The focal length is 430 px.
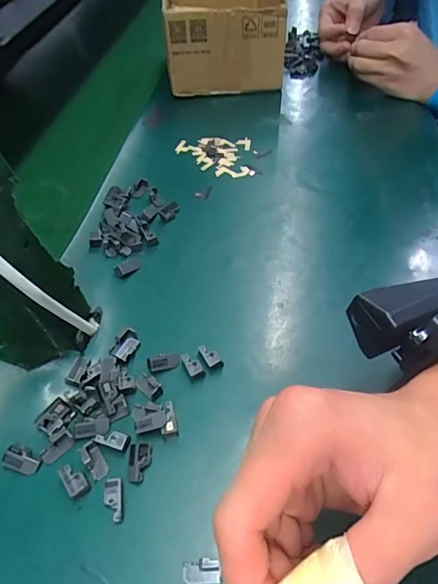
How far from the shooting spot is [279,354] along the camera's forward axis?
12.46 inches

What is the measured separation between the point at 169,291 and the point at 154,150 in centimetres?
21.5

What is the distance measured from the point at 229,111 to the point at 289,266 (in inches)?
11.46

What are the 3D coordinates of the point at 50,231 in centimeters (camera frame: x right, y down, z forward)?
(-17.0, -6.2, 44.6)

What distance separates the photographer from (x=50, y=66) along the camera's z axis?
108.9 centimetres

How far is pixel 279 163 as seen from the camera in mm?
469

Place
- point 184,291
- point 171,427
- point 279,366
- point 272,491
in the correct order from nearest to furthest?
1. point 272,491
2. point 171,427
3. point 279,366
4. point 184,291

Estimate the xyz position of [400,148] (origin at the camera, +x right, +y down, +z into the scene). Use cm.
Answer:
(20.4, -16.1, 47.9)

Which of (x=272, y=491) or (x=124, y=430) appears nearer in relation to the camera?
(x=272, y=491)

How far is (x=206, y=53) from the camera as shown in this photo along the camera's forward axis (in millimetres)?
543

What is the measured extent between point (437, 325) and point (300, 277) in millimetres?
157

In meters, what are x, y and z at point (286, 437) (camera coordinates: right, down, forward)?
(0.024, 0.052, 0.154)

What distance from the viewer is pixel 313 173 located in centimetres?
45.5

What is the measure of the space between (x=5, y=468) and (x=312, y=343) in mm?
218

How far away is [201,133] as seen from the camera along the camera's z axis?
0.522 meters

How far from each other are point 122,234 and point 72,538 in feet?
0.795

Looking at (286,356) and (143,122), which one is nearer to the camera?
(286,356)

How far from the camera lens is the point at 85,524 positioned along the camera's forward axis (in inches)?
9.93

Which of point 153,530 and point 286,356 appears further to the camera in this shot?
point 286,356

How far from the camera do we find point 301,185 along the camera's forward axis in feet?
1.459

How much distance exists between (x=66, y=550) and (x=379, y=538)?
18.3 cm

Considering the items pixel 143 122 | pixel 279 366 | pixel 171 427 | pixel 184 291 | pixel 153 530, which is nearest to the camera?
pixel 153 530

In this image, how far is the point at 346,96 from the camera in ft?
1.807
